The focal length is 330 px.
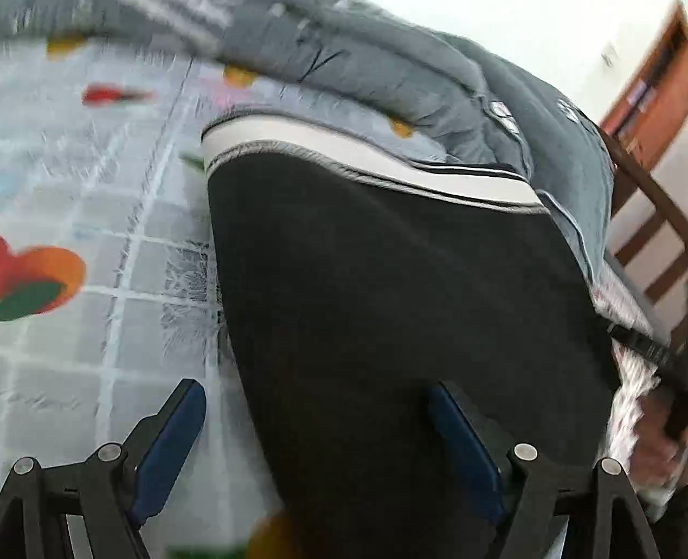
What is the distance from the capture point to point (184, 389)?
3.85 inches

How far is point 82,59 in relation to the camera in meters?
0.23

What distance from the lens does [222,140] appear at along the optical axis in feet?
0.56

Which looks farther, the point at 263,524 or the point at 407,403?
the point at 407,403

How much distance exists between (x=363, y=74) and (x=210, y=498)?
457 mm

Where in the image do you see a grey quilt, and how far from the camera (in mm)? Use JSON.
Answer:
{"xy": [324, 49], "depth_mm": 343}

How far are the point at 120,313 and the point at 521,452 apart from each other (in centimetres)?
15.2

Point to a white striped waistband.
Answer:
[357, 158]

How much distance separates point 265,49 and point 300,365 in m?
0.38

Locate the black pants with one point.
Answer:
(394, 299)

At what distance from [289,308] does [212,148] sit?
11.1 cm

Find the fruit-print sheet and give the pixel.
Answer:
[26, 244]

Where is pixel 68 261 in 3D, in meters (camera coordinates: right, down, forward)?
(-0.126, -0.010, 0.115)

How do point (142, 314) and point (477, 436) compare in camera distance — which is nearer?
point (477, 436)

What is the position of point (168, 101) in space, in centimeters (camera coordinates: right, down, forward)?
(-16.9, -17.9, 26.2)

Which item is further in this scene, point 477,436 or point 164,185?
point 164,185

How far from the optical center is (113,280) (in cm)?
12.4

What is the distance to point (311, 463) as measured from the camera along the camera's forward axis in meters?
0.10

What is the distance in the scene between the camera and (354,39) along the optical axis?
34.9 centimetres

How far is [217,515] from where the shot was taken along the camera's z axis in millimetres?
87

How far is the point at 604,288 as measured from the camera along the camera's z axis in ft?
1.79
